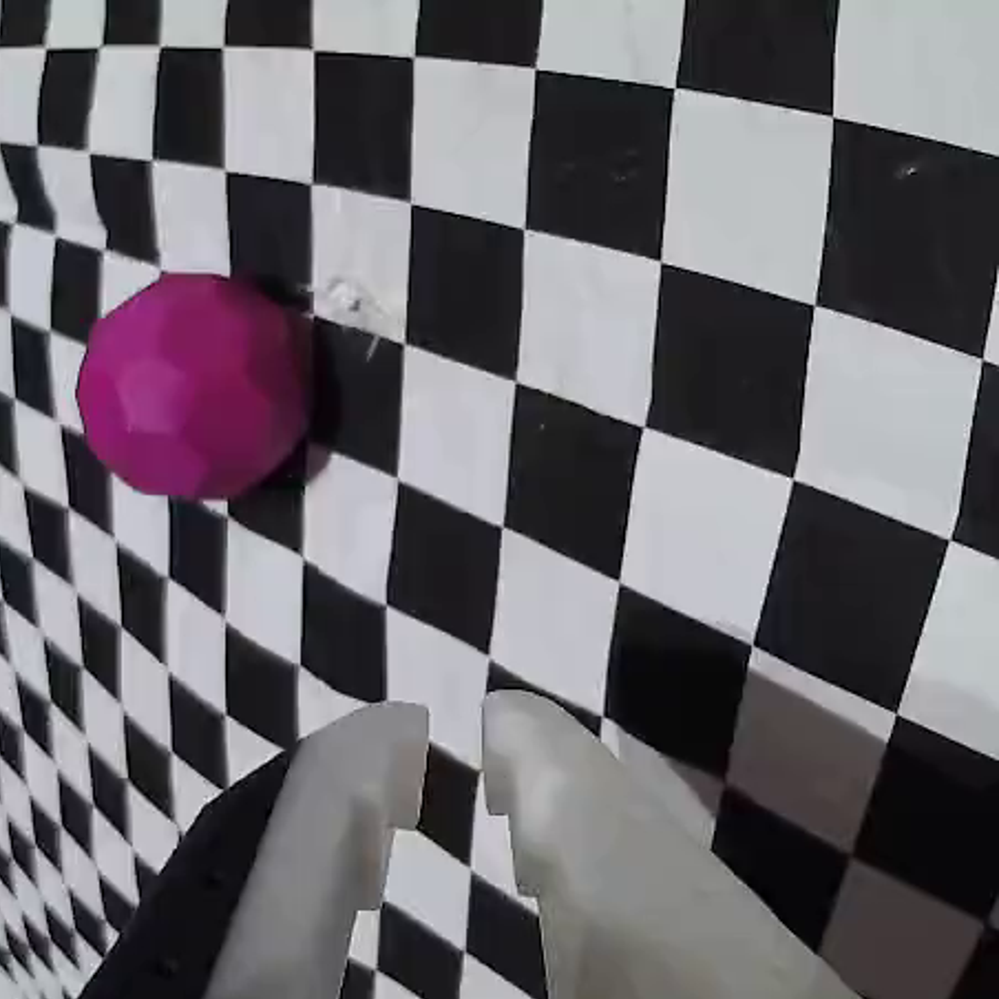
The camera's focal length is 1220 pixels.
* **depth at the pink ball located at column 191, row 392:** 16 centimeters.
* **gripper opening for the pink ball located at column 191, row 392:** 3 centimeters.
